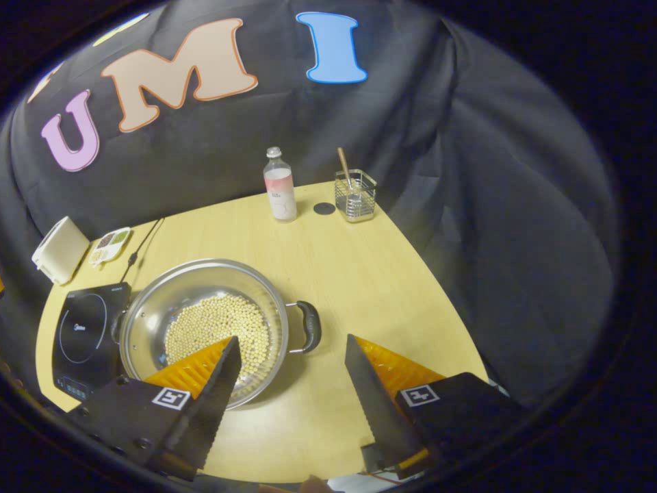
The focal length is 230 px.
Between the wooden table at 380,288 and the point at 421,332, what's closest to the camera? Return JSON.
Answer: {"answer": "point at 421,332"}
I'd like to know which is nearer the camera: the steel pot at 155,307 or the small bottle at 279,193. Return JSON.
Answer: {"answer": "steel pot"}
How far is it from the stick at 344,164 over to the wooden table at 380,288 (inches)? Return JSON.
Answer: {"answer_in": 13.6}
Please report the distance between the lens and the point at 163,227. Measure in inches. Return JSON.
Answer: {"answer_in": 20.3}
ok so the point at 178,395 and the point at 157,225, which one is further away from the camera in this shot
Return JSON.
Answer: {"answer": "point at 157,225"}
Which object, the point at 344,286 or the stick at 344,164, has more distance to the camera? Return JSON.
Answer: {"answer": "stick at 344,164"}
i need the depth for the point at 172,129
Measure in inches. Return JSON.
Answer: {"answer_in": 14.6}
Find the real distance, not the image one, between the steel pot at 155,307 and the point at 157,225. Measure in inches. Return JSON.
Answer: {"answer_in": 15.5}
